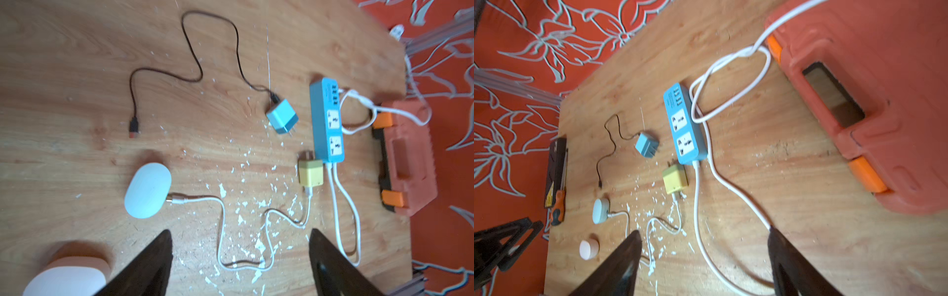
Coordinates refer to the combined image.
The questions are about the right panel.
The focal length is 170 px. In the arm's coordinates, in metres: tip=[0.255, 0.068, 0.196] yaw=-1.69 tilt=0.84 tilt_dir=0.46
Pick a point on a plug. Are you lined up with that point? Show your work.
Plug: at (675, 179)
Going straight down, the gripper lands at: (770, 204)
Gap right in the image ≈ -0.172 m
Gap up in the image ≈ 0.034 m
Image right, in the arm's axes = (cos(yaw), sin(yaw)) = (cos(-1.69), sin(-1.69)) = (-0.119, -0.993)
Image up, in the arm's axes = (-sin(yaw), cos(yaw)) = (0.993, -0.119)
Move = gap right · image right + gap up · image up = -0.172 · (-0.119, -0.993) + 0.034 · (0.993, -0.119) = (0.054, 0.167) m
New position = tip + move = (0.255, 0.068) + (0.054, 0.167) = (0.309, 0.235) m
Length of the move = √(0.054² + 0.167²) = 0.176 m
Lined up (within 0.02 m)? 0.176 ≥ 0.02, so no
